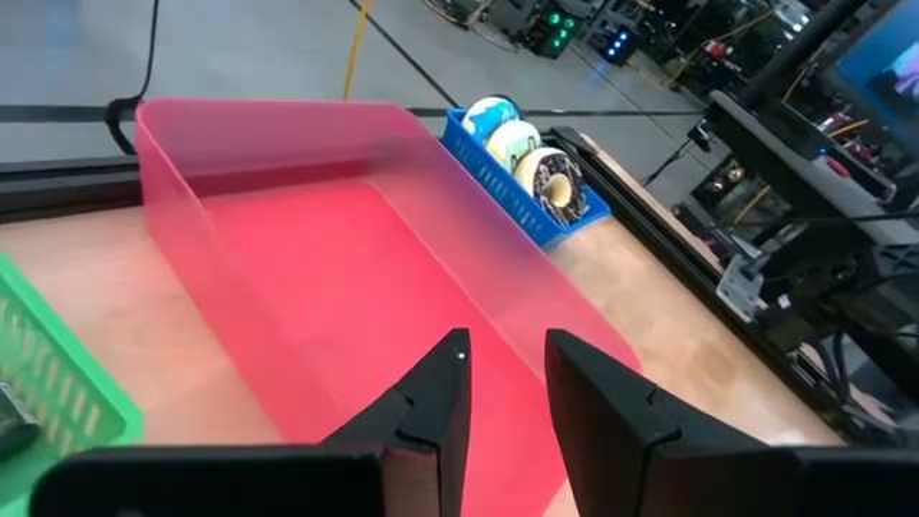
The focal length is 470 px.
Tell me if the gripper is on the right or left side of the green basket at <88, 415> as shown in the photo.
right
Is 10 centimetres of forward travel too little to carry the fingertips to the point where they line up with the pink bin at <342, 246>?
yes
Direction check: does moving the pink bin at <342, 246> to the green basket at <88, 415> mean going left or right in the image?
left
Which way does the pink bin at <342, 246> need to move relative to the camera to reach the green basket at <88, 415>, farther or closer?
closer
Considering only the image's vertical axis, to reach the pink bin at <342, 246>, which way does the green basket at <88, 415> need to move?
up
